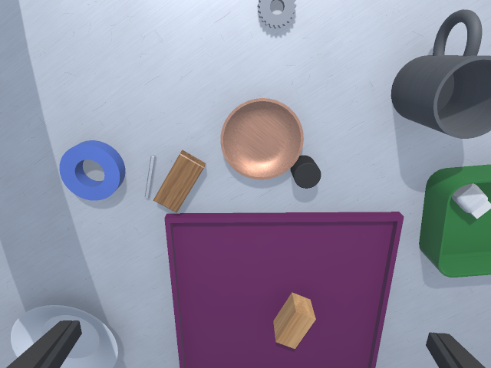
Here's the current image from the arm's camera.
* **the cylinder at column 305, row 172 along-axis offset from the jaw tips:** 26.2 centimeters.
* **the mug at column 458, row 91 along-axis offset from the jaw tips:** 28.6 centimeters.
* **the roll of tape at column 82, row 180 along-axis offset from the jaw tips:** 26.9 centimeters.
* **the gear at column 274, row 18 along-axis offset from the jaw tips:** 27.9 centimeters.
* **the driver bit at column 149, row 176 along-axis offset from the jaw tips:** 28.1 centimeters.
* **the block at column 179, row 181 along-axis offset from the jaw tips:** 27.0 centimeters.
